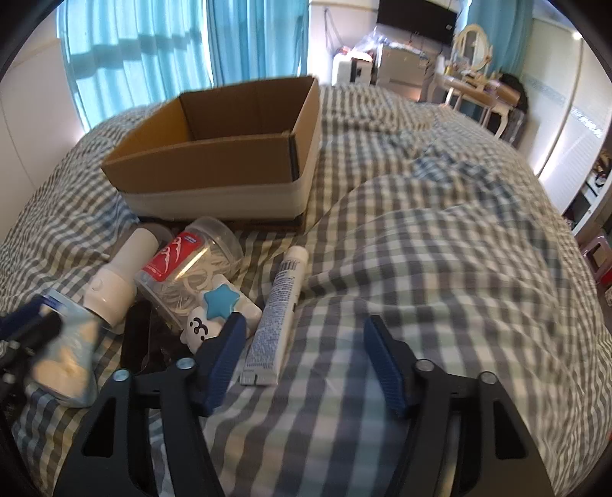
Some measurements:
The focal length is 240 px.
(1) What depth does the camera see pixel <192, 374> at in cm? Answer in JSON.
Solution: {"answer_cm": 6.8}
(2) Where along the depth axis is pixel <111, 192>, counting from the camera in cm? Answer in JSON.
Solution: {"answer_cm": 26.3}
(3) I'd like the distance from the camera to pixel <289, 336>. I need it in cm. Answer in JSON.
Solution: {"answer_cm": 14.3}
